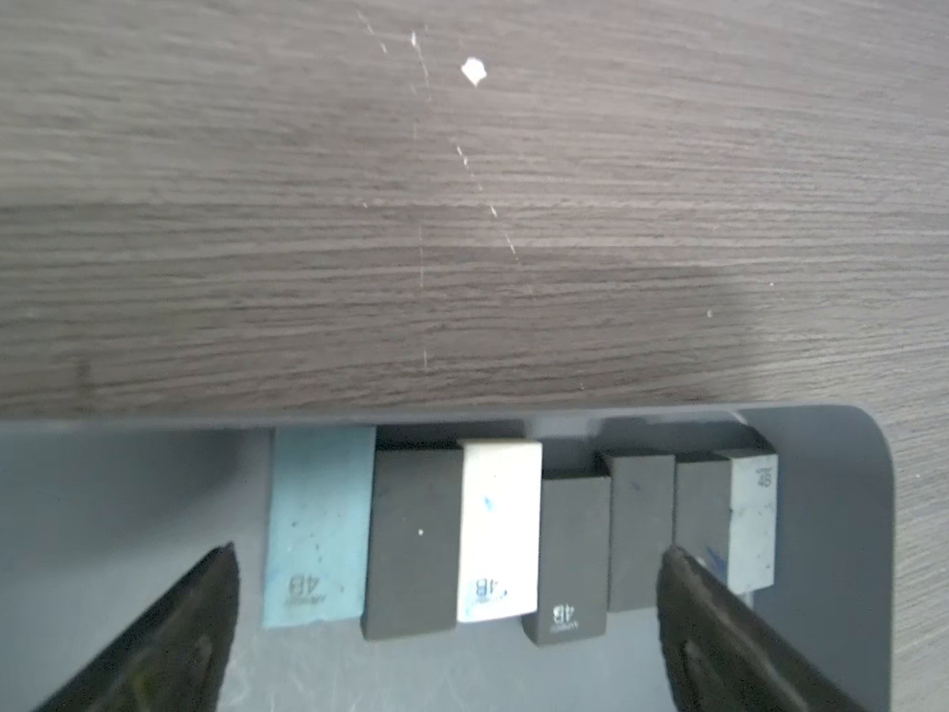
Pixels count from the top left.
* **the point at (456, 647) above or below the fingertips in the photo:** Below
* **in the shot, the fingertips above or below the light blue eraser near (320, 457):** Below
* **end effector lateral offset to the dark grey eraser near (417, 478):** Left 12mm
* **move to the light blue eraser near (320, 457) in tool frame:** Left 35mm, up 5mm and forward 24mm
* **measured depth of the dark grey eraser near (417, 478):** 124mm
